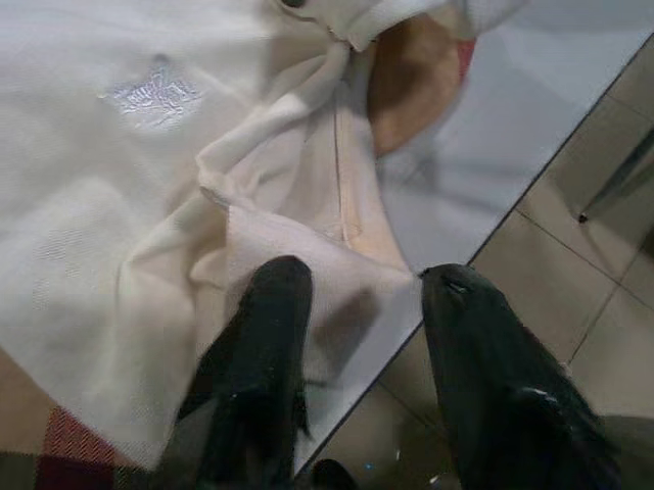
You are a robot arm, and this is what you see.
what is distance of the brownish cloth located at <409, 82> to the camera
Answer in millimetres. -> 187 mm
the depth at pixel <48, 227> in millimetres? -> 133 mm
How far from the camera would you say pixel <261, 224> is in millimetres? -> 114 mm
